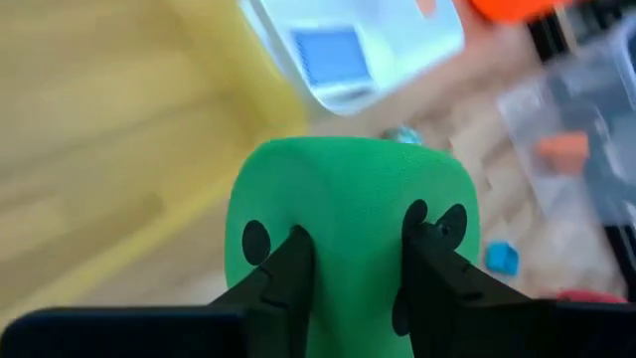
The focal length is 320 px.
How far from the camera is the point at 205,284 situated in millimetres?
231

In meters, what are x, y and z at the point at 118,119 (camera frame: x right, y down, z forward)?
(-0.136, -0.042, 0.215)

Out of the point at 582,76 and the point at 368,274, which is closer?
the point at 368,274

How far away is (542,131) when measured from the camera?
0.434m

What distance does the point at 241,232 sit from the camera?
4.90 inches

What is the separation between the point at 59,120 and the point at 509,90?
1.759ft

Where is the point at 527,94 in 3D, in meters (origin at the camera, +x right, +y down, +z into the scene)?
(0.278, -0.118, 0.429)

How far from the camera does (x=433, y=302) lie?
0.069m

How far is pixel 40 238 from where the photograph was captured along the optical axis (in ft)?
0.613

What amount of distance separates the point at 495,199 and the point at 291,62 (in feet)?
1.172

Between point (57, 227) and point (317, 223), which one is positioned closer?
point (317, 223)

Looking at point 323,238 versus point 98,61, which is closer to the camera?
point 323,238

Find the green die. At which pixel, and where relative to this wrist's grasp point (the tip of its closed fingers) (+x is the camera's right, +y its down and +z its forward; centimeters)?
(348,213), offset (-0.3, -1.1, -2.5)

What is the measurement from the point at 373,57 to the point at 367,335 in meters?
0.313

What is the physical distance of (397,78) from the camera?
251mm

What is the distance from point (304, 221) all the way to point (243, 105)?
190 mm

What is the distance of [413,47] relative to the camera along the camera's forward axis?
335mm

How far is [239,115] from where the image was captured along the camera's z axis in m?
0.259
